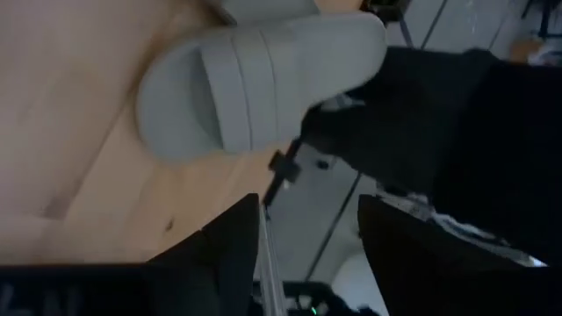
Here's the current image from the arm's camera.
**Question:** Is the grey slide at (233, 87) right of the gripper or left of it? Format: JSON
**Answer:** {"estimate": "left"}

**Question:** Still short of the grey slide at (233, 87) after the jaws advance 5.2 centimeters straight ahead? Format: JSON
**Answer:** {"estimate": true}

